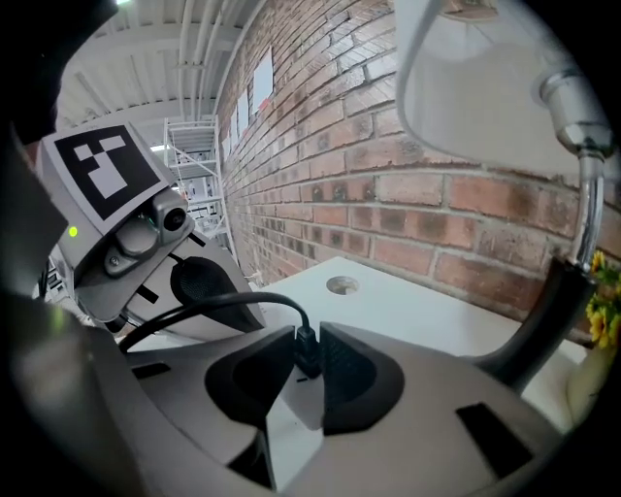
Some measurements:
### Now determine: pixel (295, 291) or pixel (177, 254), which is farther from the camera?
Pixel (295, 291)

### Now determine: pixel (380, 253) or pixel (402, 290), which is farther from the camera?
Pixel (380, 253)

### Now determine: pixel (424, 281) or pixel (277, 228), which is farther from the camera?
Pixel (277, 228)

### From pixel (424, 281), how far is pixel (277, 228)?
Roughly 54.5 cm

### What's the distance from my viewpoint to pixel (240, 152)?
Roughly 81.0 cm

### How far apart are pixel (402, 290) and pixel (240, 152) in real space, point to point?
Roughly 109.8 cm

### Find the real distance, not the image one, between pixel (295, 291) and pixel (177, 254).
Roughly 18.6 cm

